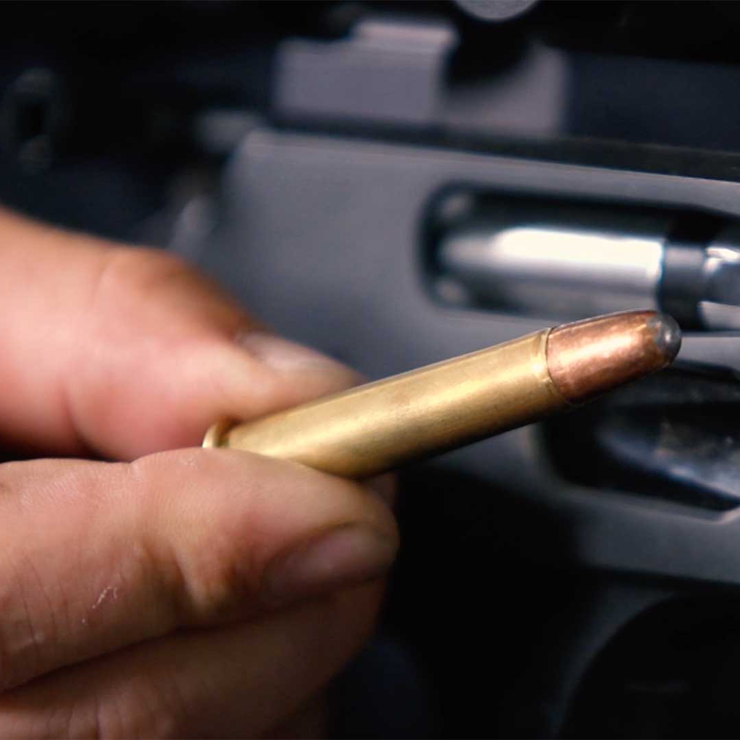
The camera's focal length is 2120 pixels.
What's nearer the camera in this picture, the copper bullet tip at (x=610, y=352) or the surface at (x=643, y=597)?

Should be the copper bullet tip at (x=610, y=352).

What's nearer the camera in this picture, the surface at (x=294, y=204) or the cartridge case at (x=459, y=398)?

Should be the cartridge case at (x=459, y=398).

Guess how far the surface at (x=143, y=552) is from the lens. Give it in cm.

Depth: 27.5 centimetres.

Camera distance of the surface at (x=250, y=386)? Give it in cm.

About 29.7 centimetres from the camera.

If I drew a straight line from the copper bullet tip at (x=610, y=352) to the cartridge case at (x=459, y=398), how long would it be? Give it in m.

~0.022 metres

